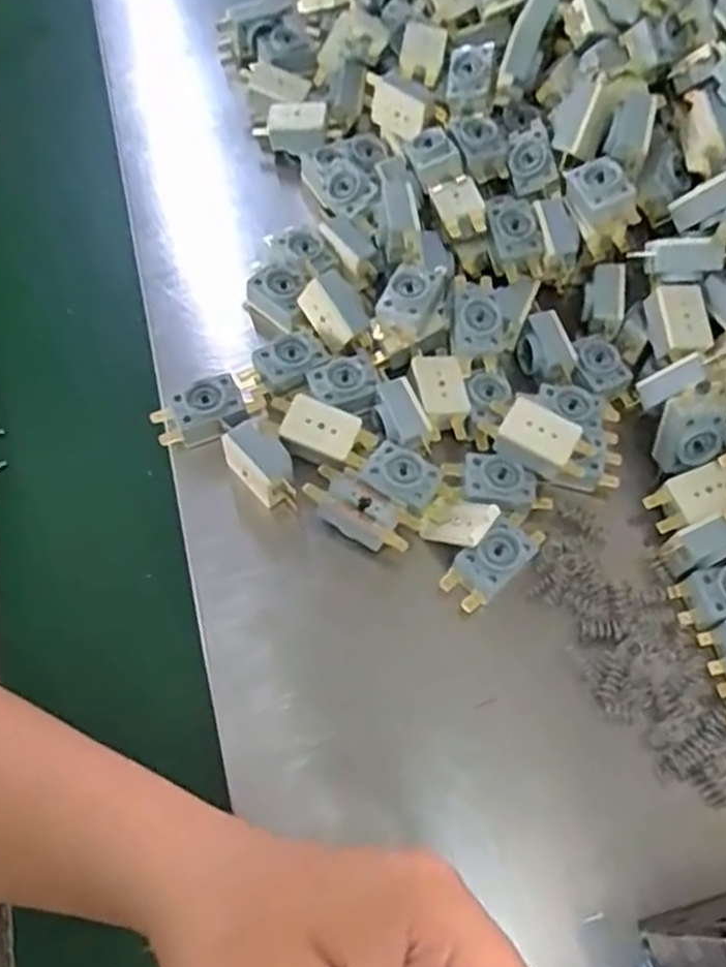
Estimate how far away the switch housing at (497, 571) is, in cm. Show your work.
Edges: (459, 607), (539, 532)
Real size ≈ 5.5 cm
Size in pixels = sqrt((539 - 459)^2 + (607 - 532)^2) = 110 px
Focal length ≈ 760 px
Distance from the camera = focal length * real size / size in pixels = 760 * 5.5 / 110 = 38.0 cm
